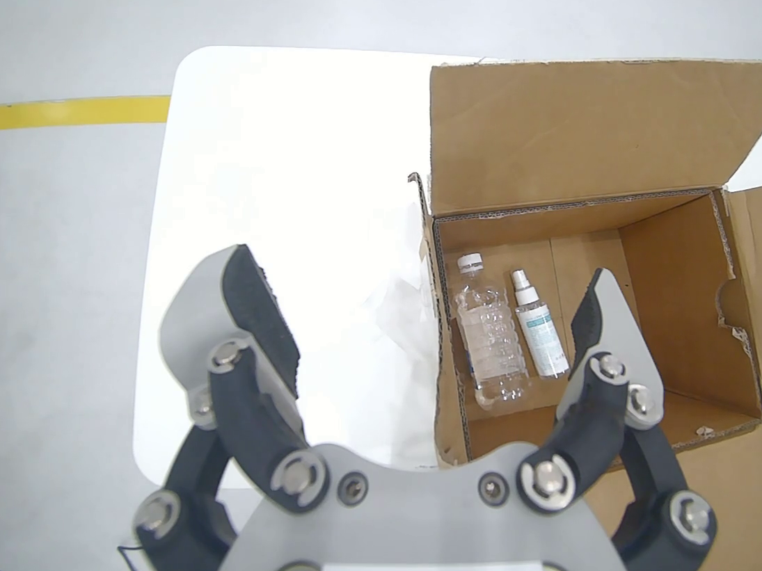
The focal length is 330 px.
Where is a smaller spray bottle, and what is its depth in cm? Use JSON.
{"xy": [534, 316], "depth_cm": 41.5}
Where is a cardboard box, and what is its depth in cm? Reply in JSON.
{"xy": [561, 171], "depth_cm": 28.2}
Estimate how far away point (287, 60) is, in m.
0.48
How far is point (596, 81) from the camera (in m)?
0.23
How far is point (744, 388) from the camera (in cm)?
31.2
